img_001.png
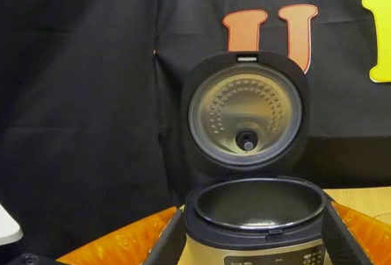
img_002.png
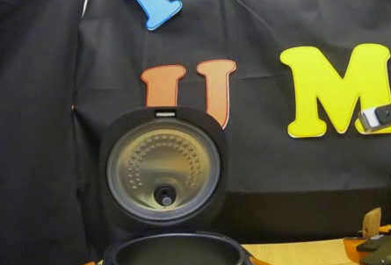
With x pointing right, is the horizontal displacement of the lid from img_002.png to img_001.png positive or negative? Positive.
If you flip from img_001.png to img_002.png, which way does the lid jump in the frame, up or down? Down.
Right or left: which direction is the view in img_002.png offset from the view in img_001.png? Right.
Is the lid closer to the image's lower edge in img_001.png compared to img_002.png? No.
